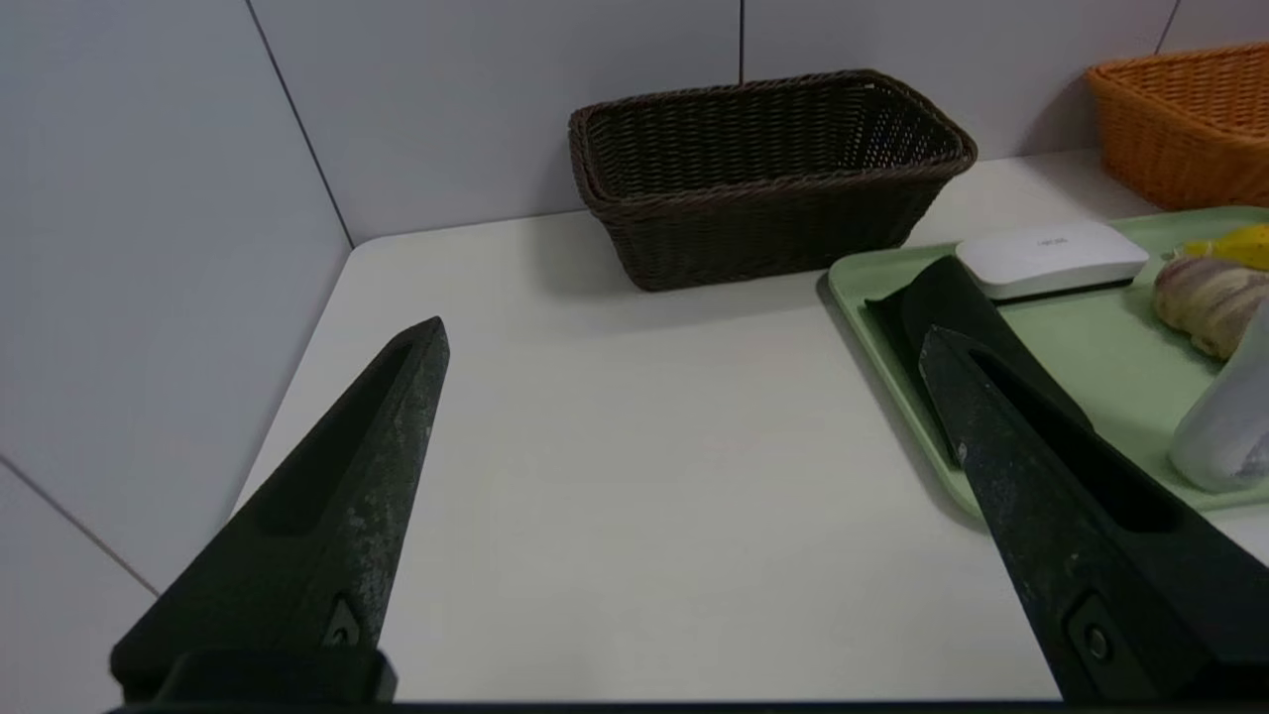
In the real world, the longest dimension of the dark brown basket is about 0.28 m.
